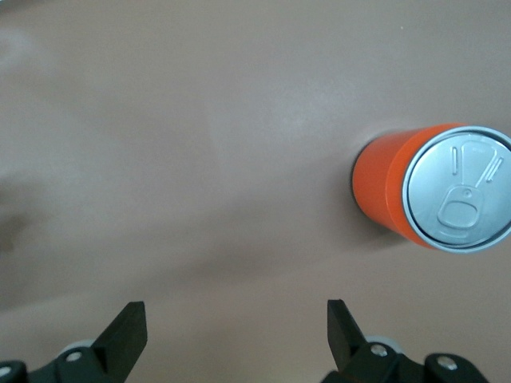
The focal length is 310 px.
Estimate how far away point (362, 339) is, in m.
0.114
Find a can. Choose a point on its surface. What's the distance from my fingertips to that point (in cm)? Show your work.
Where the fingertips would meet: pixel (237, 305), depth ≈ 16.4 cm
Can: pixel (433, 183), depth ≈ 39.6 cm
Ahead = object depth − fingertip depth = 39.6 − 16.4 = 23.2 cm
Right of the fingertips ≈ 23.9 cm
Down from the fingertips ≈ -7.1 cm
Total distance = √(ahead² + right² + down²) = √(23.2² + 23.9² + (-7.1)²) = 34.1 cm
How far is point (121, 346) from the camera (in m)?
0.130
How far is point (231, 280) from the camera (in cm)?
63.3
